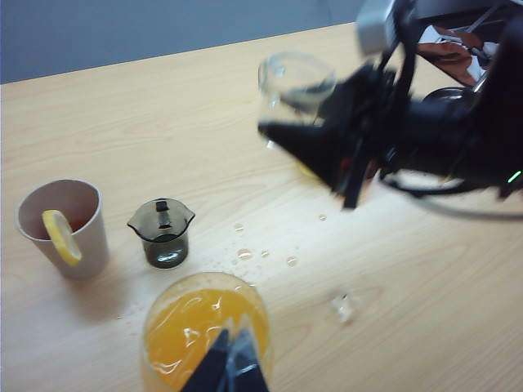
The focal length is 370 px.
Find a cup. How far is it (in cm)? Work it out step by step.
Pixel: (75, 198)
Opposite edges: (54, 180), (67, 277)
Apparent span = √((67 - 54)² + (277 - 180)²) = 98 px
True span ≈ 10.4 cm
Depth = focal length · true span / apparent span = 370 · 10.4 / 98 = 39.3 cm
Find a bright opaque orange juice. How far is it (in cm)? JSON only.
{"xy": [182, 331], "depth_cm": 21.2}
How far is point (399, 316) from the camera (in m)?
0.420
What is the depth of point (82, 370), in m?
0.349
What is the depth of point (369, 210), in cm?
52.1
